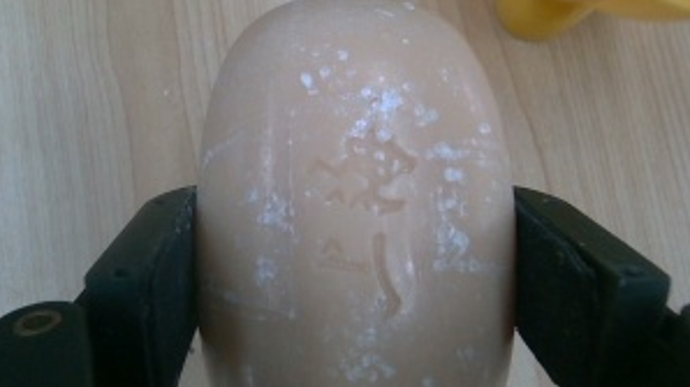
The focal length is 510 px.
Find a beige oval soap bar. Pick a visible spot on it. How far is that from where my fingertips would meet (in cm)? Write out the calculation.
Where the fingertips would meet: at (351, 226), depth ~ 11.2 cm
Beige oval soap bar: at (355, 202), depth ~ 7.6 cm
Forward = object depth - fingertip depth = 7.6 - 11.2 = -3.6 cm
Right of the fingertips ~ -0.2 cm
Down from the fingertips ~ -0.6 cm
Total distance = sqrt(forward**2 + right**2 + down**2) = sqrt((-3.6)**2 + (-0.2)**2 + (-0.6)**2) = 3.7 cm
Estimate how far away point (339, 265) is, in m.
0.075
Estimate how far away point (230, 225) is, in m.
0.080
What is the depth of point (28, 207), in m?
0.161
